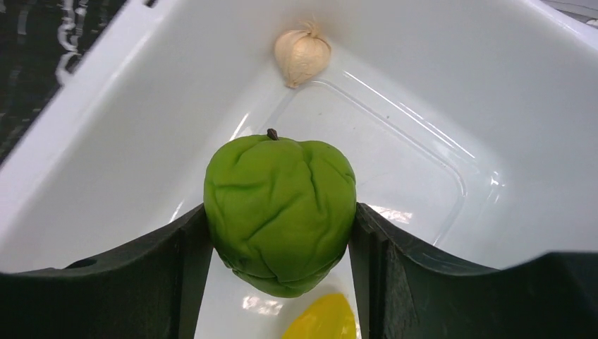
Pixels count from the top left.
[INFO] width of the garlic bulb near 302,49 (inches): 1.8
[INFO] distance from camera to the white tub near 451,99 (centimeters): 26.6
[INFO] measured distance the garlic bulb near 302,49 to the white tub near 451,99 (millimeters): 137
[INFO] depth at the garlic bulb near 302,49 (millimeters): 260
